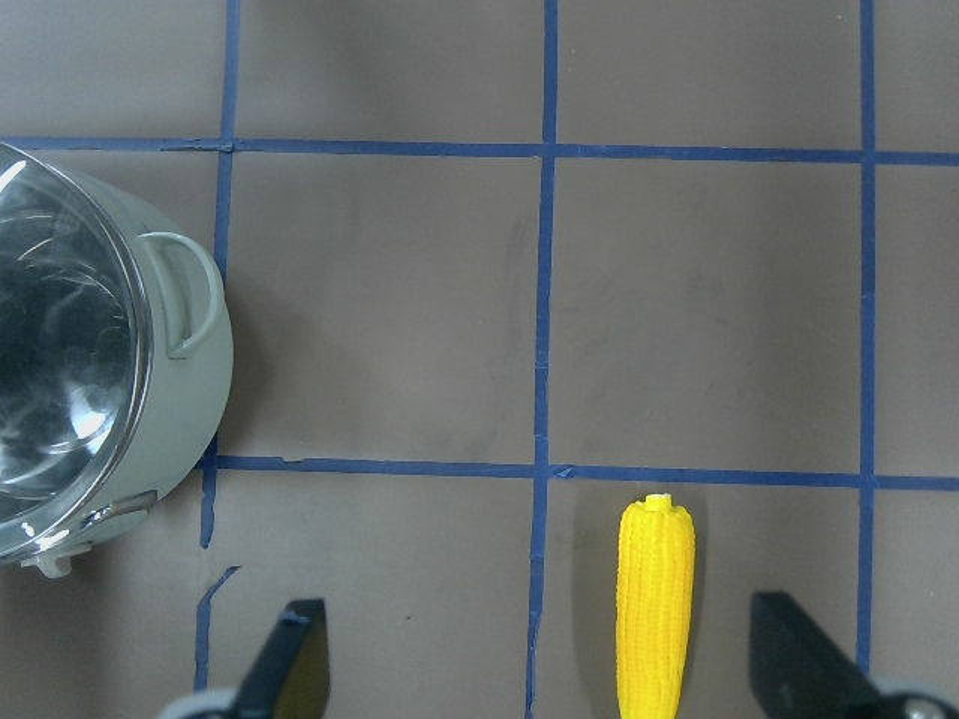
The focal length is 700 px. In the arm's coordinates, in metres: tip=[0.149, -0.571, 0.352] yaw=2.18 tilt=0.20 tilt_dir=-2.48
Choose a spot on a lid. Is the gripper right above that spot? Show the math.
Lid: at (71, 291)
Going straight down, the gripper lands at: (510, 486)
Offset right in the picture ~ -0.294 m
Offset up in the picture ~ 0.142 m
Picture right, in the arm's axes = (cos(yaw), sin(yaw)) = (cos(2.18), sin(2.18)) = (-0.572, 0.820)
Picture up, in the arm's axes = (-sin(yaw), cos(yaw)) = (-0.820, -0.572)
Move = offset right * picture right + offset up * picture up = -0.294 * (-0.572, 0.820) + 0.142 * (-0.820, -0.572) = (0.052, -0.322) m
New position = tip + move = (0.149, -0.571) + (0.052, -0.322) = (0.201, -0.893) m
Length of the move = sqrt(0.052**2 + (-0.322)**2) = 0.326 m
Lined up (within 0.02 m)? 0.326 >= 0.02, so no
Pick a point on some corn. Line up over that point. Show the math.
Corn: at (657, 539)
Going straight down, the gripper lands at: (510, 486)
Offset right in the picture ~ 0.096 m
Offset up in the picture ~ -0.034 m
Picture right, in the arm's axes = (cos(yaw), sin(yaw)) = (cos(2.18), sin(2.18)) = (-0.572, 0.820)
Picture up, in the arm's axes = (-sin(yaw), cos(yaw)) = (-0.820, -0.572)
Move = offset right * picture right + offset up * picture up = 0.096 * (-0.572, 0.820) + (-0.034) * (-0.820, -0.572) = (-0.027, 0.098) m
New position = tip + move = (0.149, -0.571) + (-0.027, 0.098) = (0.122, -0.473) m
Length of the move = sqrt((-0.027)**2 + 0.098**2) = 0.102 m
Lined up already (within 0.02 m)? 0.102 >= 0.02, so no
